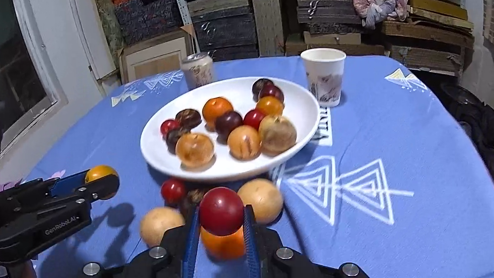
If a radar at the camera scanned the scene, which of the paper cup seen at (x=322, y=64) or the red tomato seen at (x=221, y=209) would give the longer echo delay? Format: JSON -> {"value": "the paper cup"}
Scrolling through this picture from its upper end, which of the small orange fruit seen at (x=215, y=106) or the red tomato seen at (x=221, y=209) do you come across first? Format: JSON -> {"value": "the small orange fruit"}
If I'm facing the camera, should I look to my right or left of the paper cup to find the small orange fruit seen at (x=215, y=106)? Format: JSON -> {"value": "right"}
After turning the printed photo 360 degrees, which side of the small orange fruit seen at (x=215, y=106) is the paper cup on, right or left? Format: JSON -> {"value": "right"}
